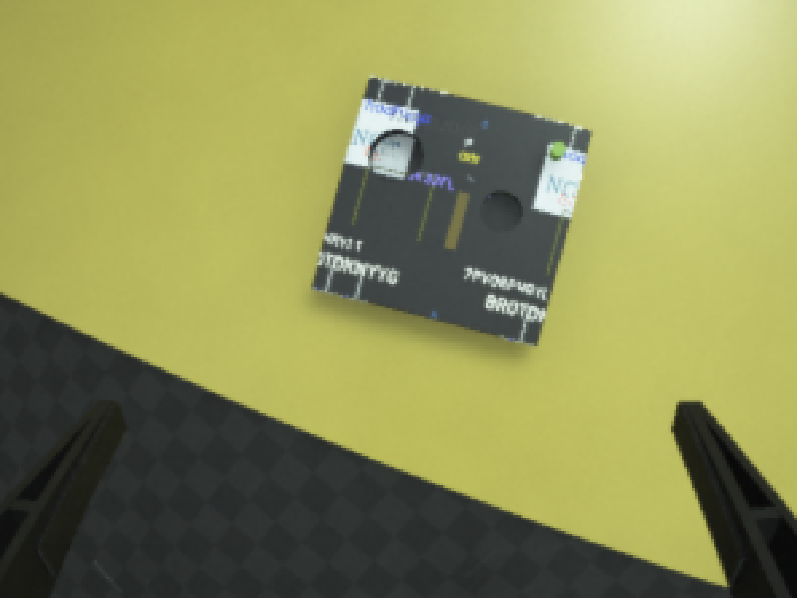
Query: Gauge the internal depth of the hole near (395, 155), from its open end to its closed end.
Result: 0.7 cm
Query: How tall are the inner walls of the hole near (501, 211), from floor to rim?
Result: 0.4 cm
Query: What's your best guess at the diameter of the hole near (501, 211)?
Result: 1.2 cm
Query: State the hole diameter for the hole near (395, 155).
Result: 1.6 cm
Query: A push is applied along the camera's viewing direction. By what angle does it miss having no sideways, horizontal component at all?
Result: 6 degrees
